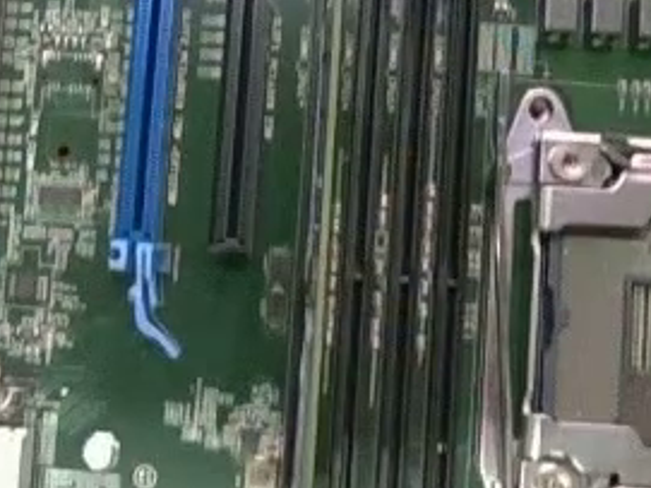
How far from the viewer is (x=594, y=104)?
21.7cm

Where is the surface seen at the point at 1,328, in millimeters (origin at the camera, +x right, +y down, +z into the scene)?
(-72, 19, 208)

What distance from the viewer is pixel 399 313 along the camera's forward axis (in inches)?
8.31

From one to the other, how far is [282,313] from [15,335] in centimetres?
6.0

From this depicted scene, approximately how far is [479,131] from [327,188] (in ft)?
0.120

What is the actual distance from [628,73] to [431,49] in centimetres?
4.5

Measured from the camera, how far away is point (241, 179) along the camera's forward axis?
21.0 centimetres

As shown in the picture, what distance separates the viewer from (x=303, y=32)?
21.4 centimetres

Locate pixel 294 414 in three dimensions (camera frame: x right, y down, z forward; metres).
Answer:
(-0.007, 0.037, 0.210)

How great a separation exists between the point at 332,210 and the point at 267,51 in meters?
0.039

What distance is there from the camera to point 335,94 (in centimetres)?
21.3

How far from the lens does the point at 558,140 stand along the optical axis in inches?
8.37

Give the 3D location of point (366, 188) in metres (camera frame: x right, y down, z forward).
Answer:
(0.009, -0.012, 0.212)

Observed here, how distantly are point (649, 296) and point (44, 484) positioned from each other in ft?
0.457

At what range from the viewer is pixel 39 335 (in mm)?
208

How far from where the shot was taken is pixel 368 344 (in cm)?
21.0

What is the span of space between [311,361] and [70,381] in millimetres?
53

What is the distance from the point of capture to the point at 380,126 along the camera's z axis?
0.698 ft
